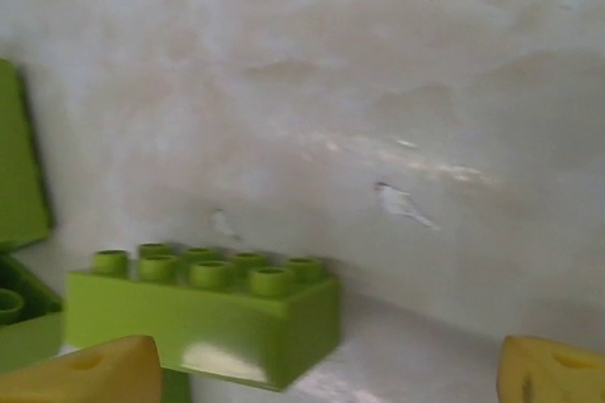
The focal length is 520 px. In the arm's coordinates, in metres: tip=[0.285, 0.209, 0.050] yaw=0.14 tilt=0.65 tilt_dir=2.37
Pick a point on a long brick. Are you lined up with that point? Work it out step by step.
Long brick: at (215, 306)
Spot straight below the gripper: (395, 314)
Error right in the picture ≈ -0.031 m
Error up in the picture ≈ 0.006 m
Picture right, in the arm's axes = (cos(yaw), sin(yaw)) = (cos(0.14), sin(0.14)) = (0.990, 0.140)
Picture up, in the arm's axes = (-sin(yaw), cos(yaw)) = (-0.140, 0.990)
Move = error right × picture right + error up × picture up = -0.031 × (0.990, 0.140) + 0.006 × (-0.140, 0.990) = (-0.032, 0.002) m
New position = tip + move = (0.285, 0.209) + (-0.032, 0.002) = (0.253, 0.211) m
Length of the move = √((-0.032)² + 0.002²) = 0.032 m
Lined up (within 0.02 m)? 0.032 ≥ 0.02, so no
